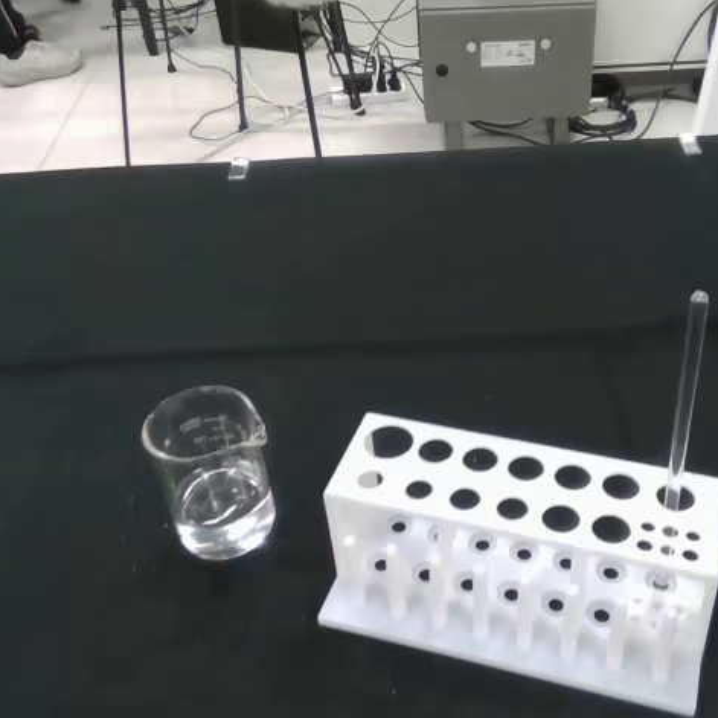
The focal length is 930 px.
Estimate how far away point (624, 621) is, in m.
0.515
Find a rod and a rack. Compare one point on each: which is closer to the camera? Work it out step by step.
Rod: at (685, 398), depth ≈ 46.0 cm
Rack: at (522, 573), depth ≈ 54.7 cm
Comparison: 46.0 < 54.7
Closer: rod
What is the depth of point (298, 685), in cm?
54.9
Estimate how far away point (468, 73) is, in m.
2.430
